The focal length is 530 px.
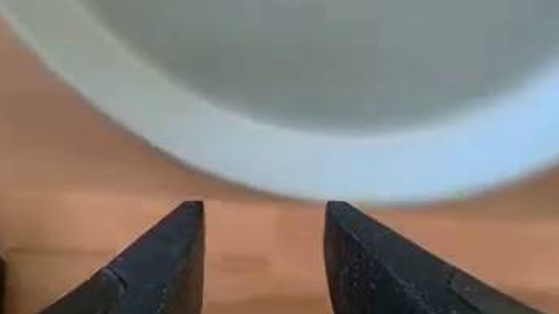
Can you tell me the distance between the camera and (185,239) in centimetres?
8.4

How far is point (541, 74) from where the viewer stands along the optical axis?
0.477ft

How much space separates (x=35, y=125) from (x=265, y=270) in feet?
0.73

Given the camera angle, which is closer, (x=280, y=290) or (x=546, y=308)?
(x=280, y=290)

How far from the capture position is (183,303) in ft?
0.24

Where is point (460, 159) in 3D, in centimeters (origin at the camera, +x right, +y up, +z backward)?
(4.6, 0.0, -14.3)

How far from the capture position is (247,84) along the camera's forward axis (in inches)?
5.34

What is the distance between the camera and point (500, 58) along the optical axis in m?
0.14

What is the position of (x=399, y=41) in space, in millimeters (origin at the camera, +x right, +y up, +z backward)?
(31, 30, -142)

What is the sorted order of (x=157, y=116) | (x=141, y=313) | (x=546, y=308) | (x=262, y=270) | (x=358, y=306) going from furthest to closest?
(x=546, y=308)
(x=262, y=270)
(x=157, y=116)
(x=358, y=306)
(x=141, y=313)

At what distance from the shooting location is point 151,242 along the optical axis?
3.22 inches

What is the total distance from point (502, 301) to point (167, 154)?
0.08 metres

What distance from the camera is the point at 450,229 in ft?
1.16

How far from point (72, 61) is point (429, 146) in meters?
0.09

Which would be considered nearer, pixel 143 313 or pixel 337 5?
pixel 143 313

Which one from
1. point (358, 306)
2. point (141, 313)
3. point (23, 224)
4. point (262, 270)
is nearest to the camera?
point (141, 313)

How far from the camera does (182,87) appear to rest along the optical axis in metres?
0.13

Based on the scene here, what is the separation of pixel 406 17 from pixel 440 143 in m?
0.03

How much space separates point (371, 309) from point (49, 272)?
0.26 meters

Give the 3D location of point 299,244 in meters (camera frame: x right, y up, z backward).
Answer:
(0.011, -0.053, -0.328)

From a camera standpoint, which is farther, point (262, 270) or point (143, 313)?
point (262, 270)

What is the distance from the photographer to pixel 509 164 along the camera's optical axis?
5.57 inches
